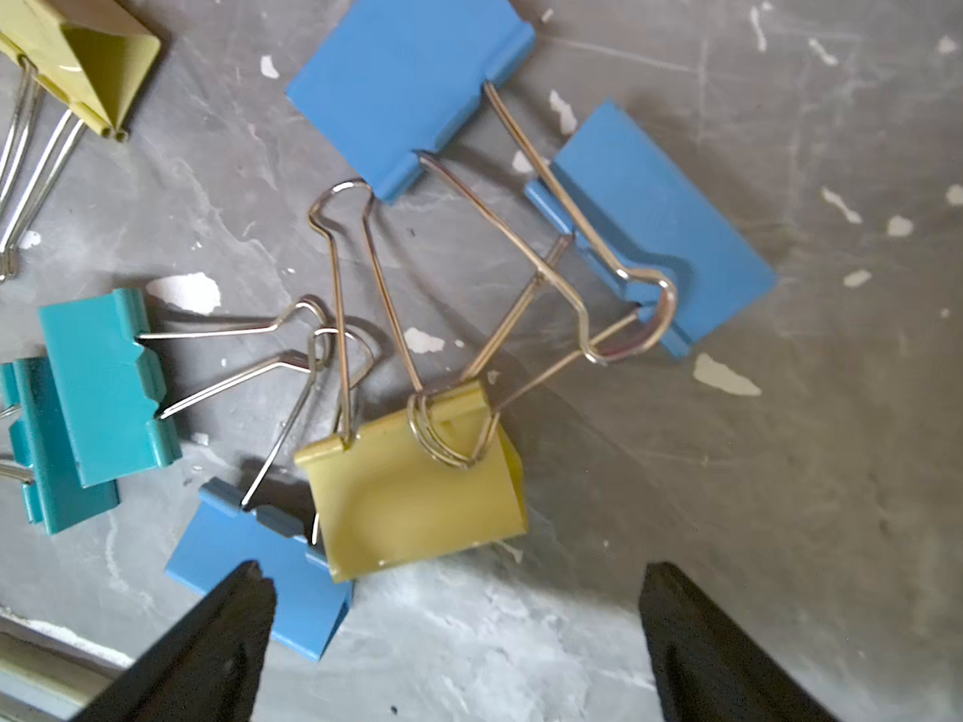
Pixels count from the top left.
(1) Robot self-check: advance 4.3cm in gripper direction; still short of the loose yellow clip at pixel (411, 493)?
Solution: No
